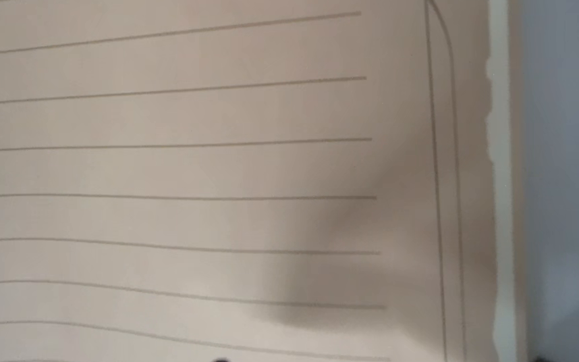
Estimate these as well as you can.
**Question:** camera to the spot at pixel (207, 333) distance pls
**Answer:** 12.2 cm.

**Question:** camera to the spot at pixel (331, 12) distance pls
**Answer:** 8.4 cm.

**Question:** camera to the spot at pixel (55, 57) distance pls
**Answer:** 11.8 cm.

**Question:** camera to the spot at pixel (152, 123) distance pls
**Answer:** 11.1 cm.

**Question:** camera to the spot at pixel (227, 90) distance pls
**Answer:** 10.0 cm.

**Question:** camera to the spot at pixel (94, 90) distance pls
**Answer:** 11.6 cm.

